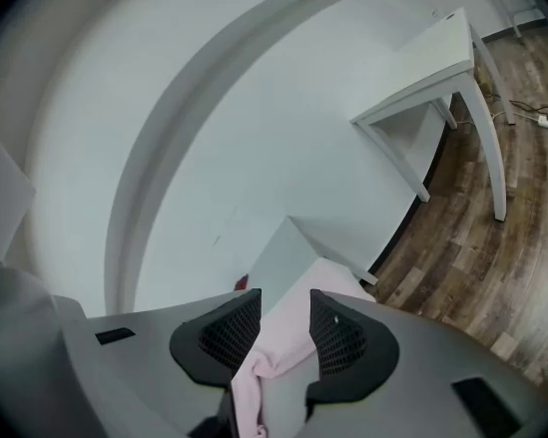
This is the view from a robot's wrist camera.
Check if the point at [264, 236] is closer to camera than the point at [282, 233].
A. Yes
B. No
B.
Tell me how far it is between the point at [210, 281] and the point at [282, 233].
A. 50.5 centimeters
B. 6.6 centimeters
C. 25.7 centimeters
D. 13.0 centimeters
A.
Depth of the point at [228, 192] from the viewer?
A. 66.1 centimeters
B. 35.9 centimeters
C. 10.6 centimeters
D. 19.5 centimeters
A.
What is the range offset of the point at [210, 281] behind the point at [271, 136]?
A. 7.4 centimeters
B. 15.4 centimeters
B.
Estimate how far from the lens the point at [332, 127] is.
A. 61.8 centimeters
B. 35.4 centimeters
A.
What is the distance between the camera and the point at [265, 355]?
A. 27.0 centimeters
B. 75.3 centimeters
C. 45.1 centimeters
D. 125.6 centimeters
A.
